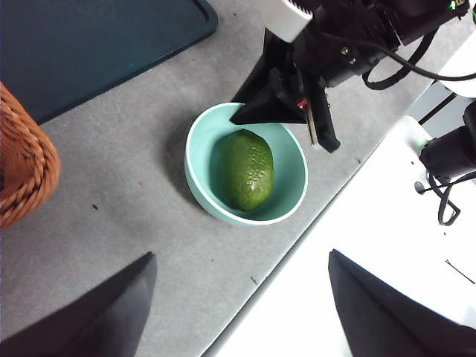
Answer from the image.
To get my fingers lined up with the wicker basket located at <22, 164>, which way and how far do I move sideways in centimeters? left 15.3
how far in front of the tool tip is the dark green avocado located at <245, 169>, along the approach
Give it in centimeters. Leave out the unit. 19.0
Looking down the gripper's axis, how far ahead of the tips is the wicker basket located at <22, 164> in centimeters? Leave out the unit. 11.8
